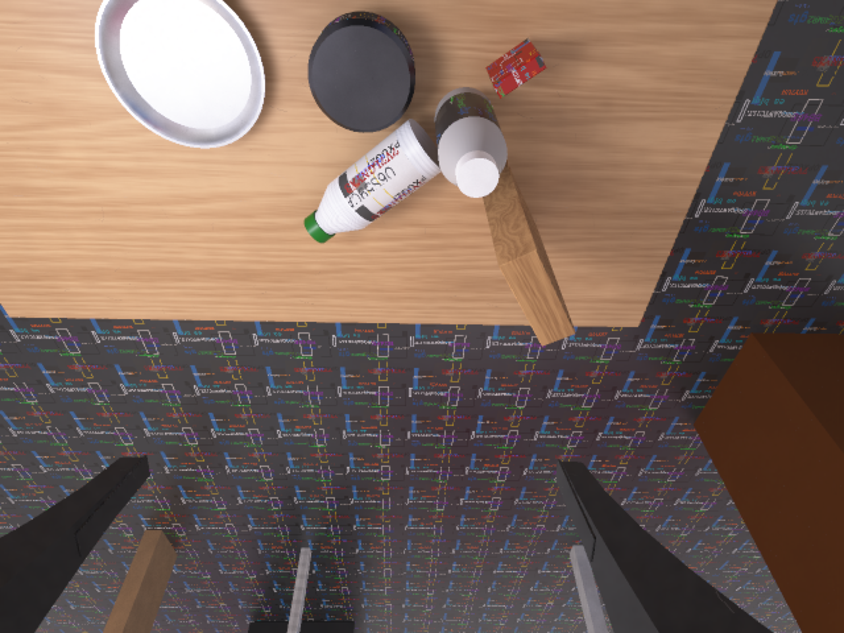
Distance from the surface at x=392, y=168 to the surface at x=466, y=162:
9.7 cm
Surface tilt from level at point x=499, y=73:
89 deg
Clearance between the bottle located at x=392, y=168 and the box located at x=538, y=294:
3.3 cm
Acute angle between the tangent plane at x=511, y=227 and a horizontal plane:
90 deg
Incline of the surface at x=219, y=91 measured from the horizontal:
0 deg
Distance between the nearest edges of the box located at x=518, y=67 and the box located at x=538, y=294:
6.5 cm
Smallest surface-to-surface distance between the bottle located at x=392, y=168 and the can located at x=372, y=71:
0.7 cm
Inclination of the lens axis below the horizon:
49 deg
